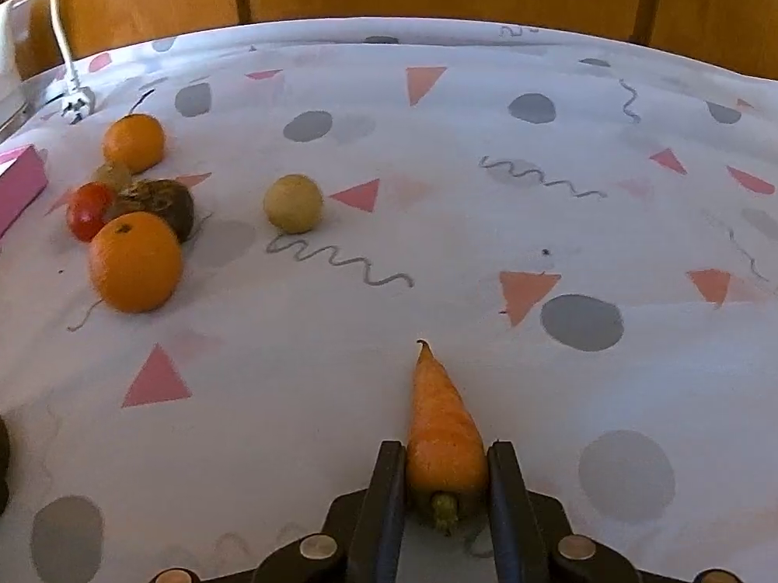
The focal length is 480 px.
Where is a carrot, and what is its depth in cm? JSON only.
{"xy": [448, 474], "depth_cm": 10.6}
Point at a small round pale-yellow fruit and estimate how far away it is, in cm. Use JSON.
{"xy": [293, 201], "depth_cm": 18.6}
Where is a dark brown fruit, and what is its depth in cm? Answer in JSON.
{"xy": [164, 198], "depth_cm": 17.8}
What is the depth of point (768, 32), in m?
0.325
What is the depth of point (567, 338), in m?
0.160
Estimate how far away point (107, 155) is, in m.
0.215
